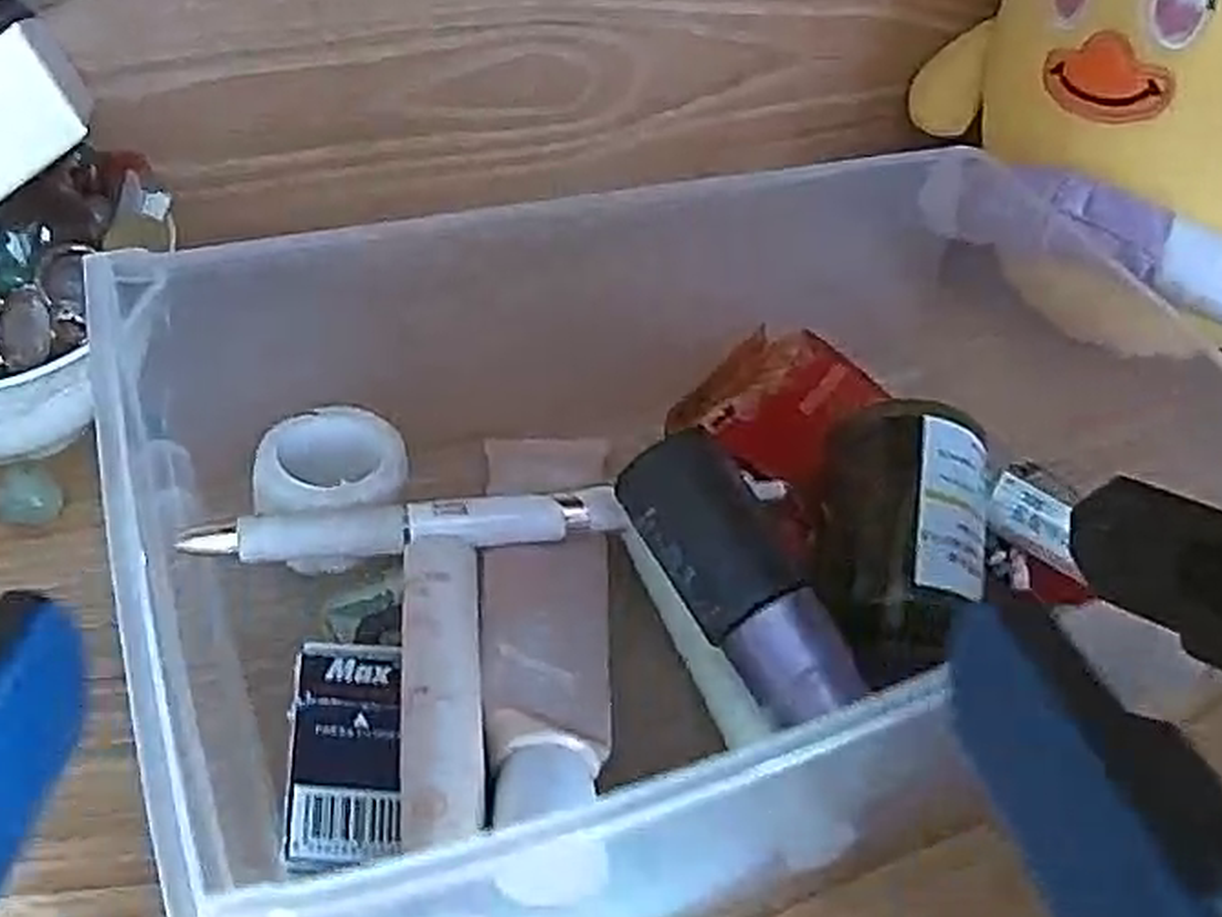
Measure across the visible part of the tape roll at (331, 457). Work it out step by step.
Actual size ~ 3.7 cm
Edges: (252, 466), (405, 452)
Apparent size = sqrt((405 - 252)**2 + (466 - 452)**2) = 154 px
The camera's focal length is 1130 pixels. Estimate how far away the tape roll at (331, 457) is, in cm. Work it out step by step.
Distance = focal length * actual size / apparent size = 1130 * 3.7 / 154 = 27.1 cm
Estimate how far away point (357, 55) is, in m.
0.34
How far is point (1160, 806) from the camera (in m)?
0.07
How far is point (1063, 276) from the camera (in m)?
0.29
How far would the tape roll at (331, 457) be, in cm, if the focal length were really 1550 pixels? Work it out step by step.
Distance = focal length * actual size / apparent size = 1550 * 3.7 / 154 = 37.2 cm
